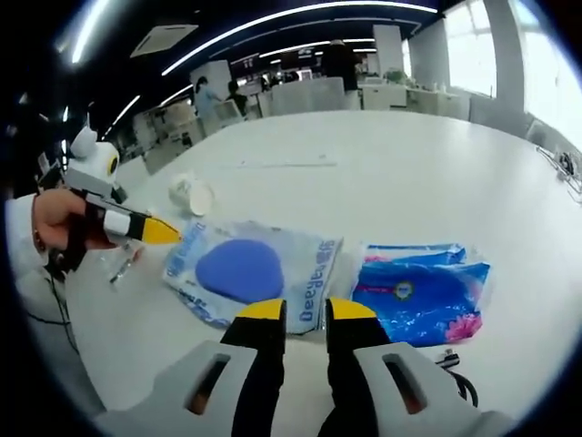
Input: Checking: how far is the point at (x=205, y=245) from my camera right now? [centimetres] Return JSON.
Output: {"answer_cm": 23.1}
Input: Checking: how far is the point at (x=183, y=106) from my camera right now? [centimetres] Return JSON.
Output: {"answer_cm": 351.1}
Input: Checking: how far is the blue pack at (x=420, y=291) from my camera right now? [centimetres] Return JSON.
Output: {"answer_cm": 13.3}
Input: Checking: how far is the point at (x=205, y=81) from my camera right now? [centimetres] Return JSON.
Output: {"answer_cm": 272.8}
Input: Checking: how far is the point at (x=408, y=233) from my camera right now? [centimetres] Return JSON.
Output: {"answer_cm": 20.5}
